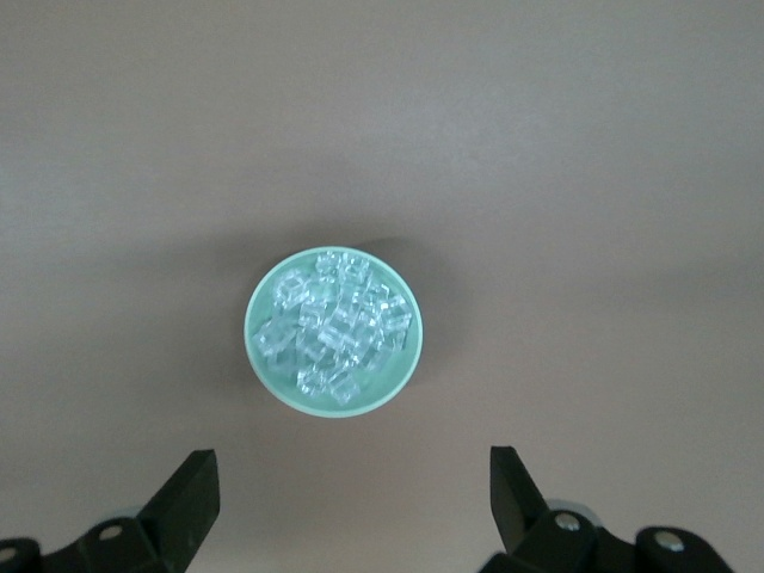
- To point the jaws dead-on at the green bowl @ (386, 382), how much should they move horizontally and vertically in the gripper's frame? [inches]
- It's 0.5 inches to the right and 1.5 inches down in the gripper's frame.
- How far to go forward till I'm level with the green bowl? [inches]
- That'd be 7.8 inches.
